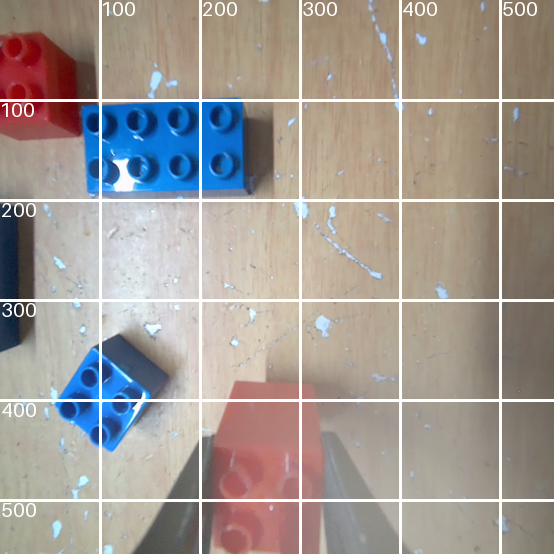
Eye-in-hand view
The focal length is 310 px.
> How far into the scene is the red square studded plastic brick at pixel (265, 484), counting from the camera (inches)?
3 inches
